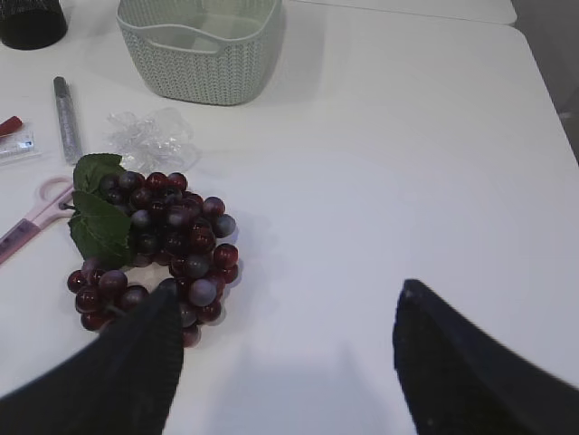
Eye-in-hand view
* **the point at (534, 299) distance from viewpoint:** 375 mm
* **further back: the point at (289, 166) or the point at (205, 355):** The point at (289, 166)
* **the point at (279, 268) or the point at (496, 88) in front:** The point at (279, 268)
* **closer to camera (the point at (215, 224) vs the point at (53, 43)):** The point at (215, 224)
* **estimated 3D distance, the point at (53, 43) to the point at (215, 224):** 369 mm
